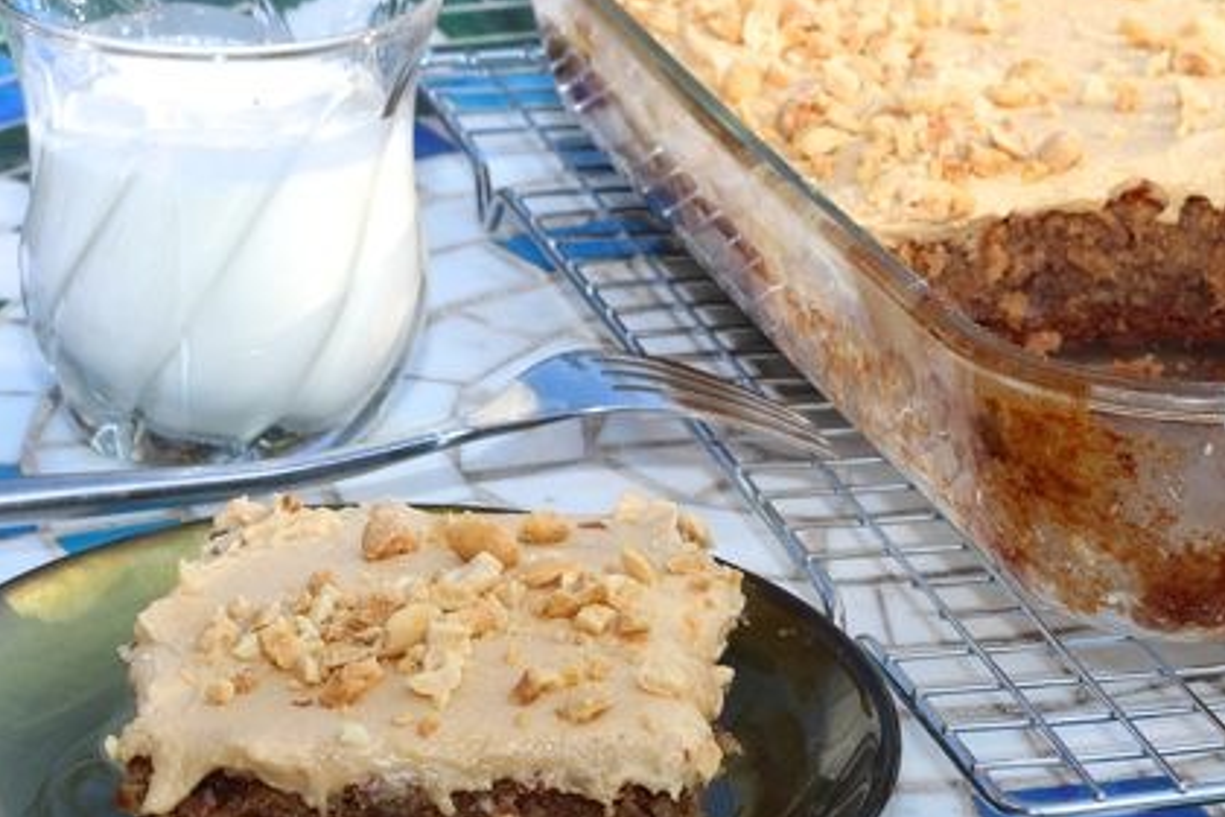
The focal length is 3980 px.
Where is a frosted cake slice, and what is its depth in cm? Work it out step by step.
Location: (430, 707)
Edge pixels: (109, 742), (727, 678)
Apparent size = √((727 − 109)² + (742 − 678)²) = 621 px
Actual size ≈ 8.9 cm
Distance from the camera = focal length × actual size / apparent size = 3980 × 8.9 / 621 = 57.0 cm
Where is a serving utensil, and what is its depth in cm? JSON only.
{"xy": [488, 421], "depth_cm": 71.9}
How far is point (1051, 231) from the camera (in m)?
0.810
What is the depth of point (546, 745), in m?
0.564
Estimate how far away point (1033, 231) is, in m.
0.809
